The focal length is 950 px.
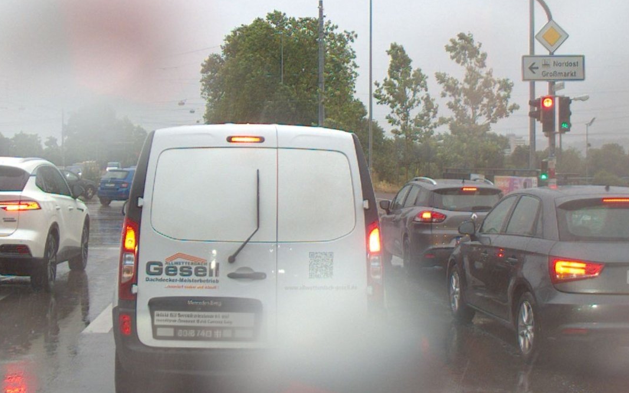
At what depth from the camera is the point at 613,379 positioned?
7.35m

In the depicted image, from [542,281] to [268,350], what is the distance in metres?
2.83

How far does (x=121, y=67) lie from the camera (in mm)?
5611

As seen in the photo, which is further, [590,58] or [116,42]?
[590,58]

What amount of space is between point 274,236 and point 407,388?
4.01 ft

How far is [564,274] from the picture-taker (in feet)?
24.5

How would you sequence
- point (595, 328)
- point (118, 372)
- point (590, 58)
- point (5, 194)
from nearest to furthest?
point (118, 372) → point (595, 328) → point (5, 194) → point (590, 58)

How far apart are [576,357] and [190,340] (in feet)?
10.7

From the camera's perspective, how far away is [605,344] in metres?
7.32

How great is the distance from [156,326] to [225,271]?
51 centimetres

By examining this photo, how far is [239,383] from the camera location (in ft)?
18.8

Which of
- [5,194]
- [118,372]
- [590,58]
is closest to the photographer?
[118,372]

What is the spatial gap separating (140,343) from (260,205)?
107cm

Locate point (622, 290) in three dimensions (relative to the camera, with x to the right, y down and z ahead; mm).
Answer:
(2352, 682, 7417)

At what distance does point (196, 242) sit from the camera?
575 cm

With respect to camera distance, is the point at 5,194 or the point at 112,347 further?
the point at 5,194

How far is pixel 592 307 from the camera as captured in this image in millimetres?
7358

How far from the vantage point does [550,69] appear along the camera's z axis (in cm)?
2330

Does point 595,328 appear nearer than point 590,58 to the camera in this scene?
Yes

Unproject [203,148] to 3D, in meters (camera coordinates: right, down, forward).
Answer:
(-0.68, -0.28, 5.79)

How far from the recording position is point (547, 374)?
24.2 feet

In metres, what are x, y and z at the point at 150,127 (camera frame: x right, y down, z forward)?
(-1.00, -0.40, 5.75)

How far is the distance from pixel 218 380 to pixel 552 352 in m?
2.96
